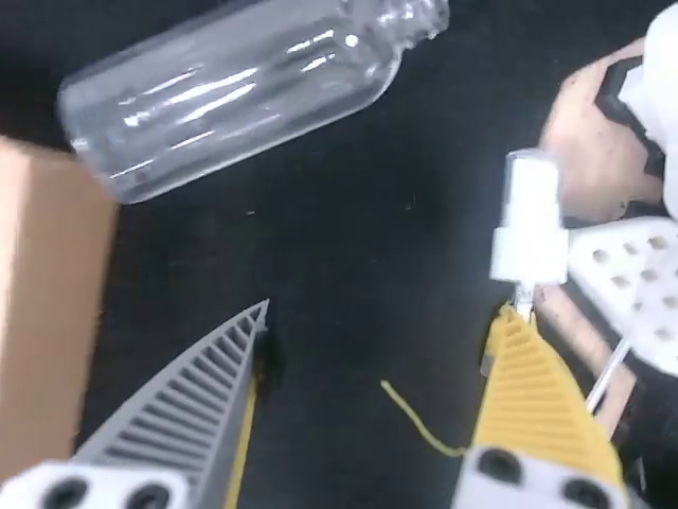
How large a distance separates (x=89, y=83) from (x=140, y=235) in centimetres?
6.0

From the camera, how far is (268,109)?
0.580 ft

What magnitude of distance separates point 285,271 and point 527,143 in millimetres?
98

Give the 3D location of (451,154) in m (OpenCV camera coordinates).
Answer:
(0.045, -0.034, 0.172)

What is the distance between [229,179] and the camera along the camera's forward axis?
0.182 metres

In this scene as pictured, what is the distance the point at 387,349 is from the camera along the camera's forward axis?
17.9cm

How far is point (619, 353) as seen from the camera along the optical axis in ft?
0.555

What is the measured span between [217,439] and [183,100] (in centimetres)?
13.0

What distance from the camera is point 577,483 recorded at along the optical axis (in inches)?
2.91

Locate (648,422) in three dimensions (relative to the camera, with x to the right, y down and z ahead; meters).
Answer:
(0.113, 0.061, 0.169)

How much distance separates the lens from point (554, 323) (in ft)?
0.561

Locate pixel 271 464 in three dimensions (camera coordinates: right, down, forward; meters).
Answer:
(-0.021, 0.083, 0.186)

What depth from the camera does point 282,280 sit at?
7.15 inches

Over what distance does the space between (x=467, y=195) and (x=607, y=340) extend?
2.76 inches

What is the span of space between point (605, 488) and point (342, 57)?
0.490ft

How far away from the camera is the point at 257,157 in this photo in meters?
0.180

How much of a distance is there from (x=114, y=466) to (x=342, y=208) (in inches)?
4.65

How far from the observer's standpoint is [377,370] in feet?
0.588
